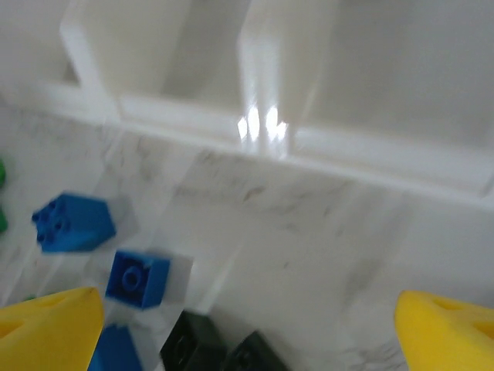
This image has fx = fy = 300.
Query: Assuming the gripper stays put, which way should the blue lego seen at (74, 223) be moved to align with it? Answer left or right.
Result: Right.
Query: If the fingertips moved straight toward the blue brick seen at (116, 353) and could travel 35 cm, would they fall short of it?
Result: No.
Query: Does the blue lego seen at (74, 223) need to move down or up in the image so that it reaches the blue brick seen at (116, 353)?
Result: Down.
